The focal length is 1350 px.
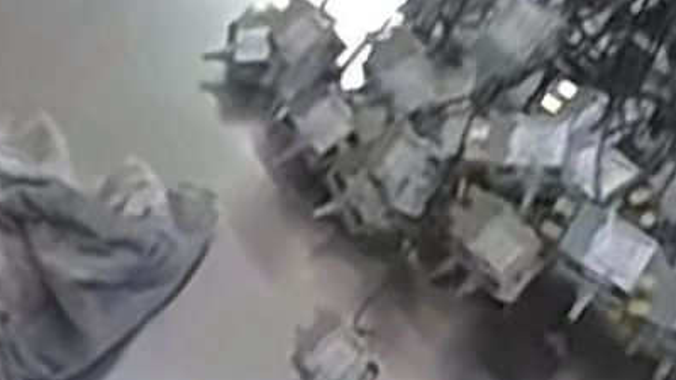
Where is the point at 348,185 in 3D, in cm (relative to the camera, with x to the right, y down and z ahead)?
(0.6, -0.3, 79.1)

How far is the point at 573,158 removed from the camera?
721mm

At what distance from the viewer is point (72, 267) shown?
74.1 cm

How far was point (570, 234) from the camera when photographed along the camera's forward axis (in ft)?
2.272

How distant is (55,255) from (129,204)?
0.056 metres

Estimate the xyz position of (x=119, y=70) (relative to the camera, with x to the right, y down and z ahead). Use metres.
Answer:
(-0.191, -0.105, 1.173)

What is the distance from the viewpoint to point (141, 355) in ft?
2.405

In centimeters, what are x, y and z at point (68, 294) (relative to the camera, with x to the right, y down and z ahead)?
(-14.7, 5.7, 73.4)

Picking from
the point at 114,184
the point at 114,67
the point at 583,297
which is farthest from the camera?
the point at 114,67

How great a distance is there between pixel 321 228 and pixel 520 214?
156mm

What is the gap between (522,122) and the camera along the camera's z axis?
2.390 ft

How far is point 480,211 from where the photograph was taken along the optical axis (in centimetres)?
72.3

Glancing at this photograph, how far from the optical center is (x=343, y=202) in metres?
0.792

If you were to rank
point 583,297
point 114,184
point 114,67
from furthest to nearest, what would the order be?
point 114,67 → point 114,184 → point 583,297

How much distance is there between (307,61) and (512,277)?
0.183m

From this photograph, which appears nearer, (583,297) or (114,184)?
(583,297)

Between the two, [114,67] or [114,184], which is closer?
[114,184]

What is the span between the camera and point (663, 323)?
67.4cm

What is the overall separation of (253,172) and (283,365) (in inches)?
5.80

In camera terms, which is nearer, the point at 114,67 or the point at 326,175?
the point at 326,175

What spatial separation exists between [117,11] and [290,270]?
0.448 metres

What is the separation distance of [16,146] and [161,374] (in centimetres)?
18.2

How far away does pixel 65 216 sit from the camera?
2.450 ft
